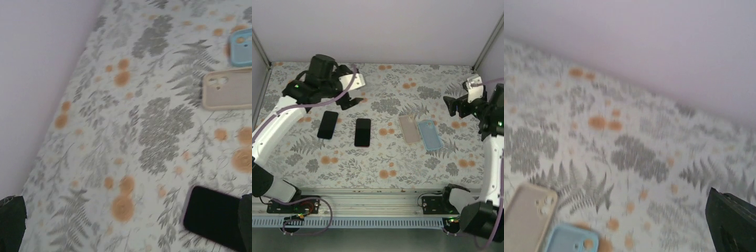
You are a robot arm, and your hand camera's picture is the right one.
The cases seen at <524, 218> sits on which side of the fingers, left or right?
left
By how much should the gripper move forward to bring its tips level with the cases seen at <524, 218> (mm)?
Around 195 mm to go.
